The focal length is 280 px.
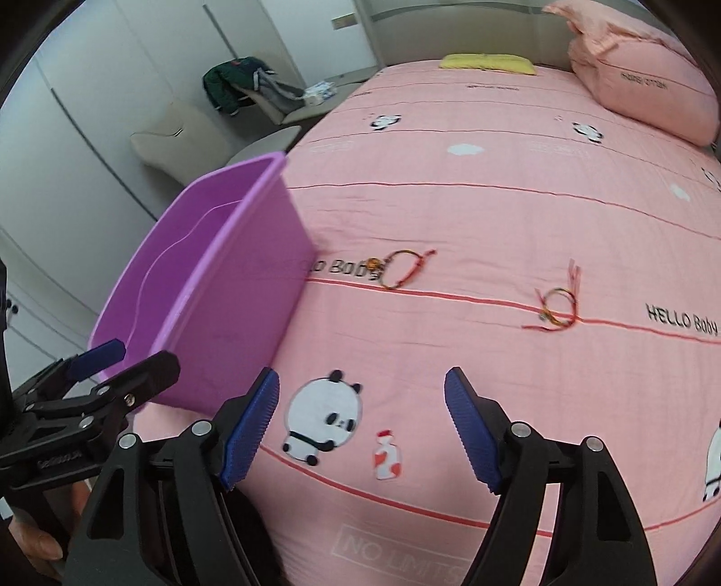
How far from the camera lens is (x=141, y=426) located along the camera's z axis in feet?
1.29

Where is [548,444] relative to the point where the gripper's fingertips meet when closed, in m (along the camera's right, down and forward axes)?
(0.055, 0.005, -0.067)

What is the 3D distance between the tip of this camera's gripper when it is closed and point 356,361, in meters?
0.20

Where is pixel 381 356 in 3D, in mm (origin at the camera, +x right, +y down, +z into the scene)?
(22, 58, 321)

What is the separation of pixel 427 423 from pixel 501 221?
1.023 ft

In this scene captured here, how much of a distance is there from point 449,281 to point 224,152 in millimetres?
1248

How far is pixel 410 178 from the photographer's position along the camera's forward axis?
0.49m

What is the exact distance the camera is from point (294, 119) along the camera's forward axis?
113.2 centimetres

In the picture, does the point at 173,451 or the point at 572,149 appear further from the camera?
the point at 572,149

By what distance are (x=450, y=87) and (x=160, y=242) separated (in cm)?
104.0

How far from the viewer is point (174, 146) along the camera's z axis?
822 millimetres

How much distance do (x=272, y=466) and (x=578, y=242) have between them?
52.0 cm

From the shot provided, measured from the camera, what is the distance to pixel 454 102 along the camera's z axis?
2.170 ft

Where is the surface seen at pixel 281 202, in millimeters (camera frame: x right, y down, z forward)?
(-106, -137, 334)

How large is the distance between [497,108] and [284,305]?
79.9 cm

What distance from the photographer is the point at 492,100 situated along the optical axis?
2.046ft

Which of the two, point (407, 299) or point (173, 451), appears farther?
point (407, 299)

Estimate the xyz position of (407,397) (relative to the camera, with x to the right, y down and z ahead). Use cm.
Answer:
(4.8, 9.7, 28.6)

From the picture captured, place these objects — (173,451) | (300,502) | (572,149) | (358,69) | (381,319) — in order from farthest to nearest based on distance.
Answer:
(358,69) → (572,149) → (381,319) → (300,502) → (173,451)

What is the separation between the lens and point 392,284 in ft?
1.21

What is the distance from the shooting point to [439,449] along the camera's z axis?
246mm

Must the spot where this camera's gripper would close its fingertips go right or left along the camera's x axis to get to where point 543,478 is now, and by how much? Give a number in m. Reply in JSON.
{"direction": "right", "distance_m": 0.046}

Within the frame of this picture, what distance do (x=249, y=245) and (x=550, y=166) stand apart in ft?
1.83

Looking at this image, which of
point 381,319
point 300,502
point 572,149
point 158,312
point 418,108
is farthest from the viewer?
point 418,108

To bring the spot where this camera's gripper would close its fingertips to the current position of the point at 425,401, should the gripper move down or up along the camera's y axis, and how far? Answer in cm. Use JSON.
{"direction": "down", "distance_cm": 6.3}

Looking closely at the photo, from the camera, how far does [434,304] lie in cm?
33.6

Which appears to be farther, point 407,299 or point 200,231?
point 200,231
